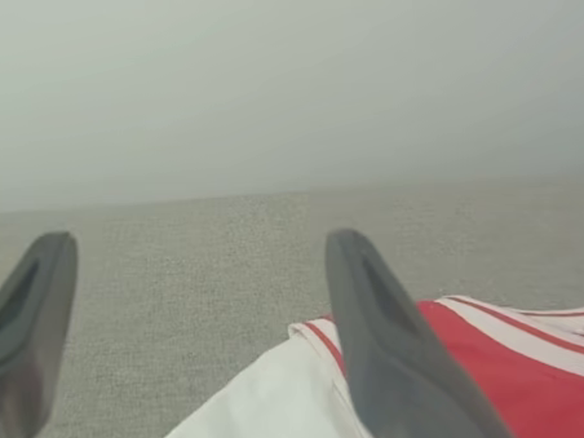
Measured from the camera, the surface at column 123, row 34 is 580 mm away.
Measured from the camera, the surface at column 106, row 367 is 301 mm away.
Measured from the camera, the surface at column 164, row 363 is 303 mm away.
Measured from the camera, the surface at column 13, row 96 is 593 mm away.
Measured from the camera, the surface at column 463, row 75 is 649 mm away.
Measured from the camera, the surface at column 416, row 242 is 404 mm away.
